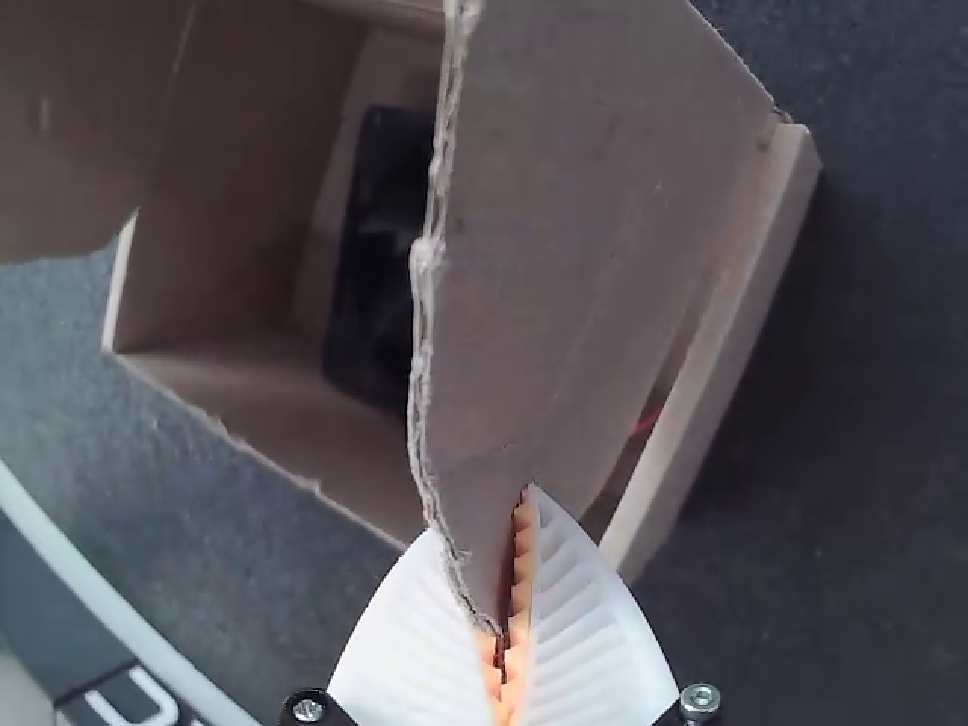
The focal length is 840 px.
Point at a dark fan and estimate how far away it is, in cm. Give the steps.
Location: (377, 256)
Opposite edges: (362, 400), (391, 108)
Size in the image = sqrt((391 - 362)**2 + (400 - 108)**2) = 293 px
True size ~ 9.8 cm
Depth = focal length * true size / size in the image = 840 * 9.8 / 293 = 28.1 cm
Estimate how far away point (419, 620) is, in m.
0.118
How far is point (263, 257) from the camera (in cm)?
29.0
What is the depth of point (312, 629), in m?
0.344
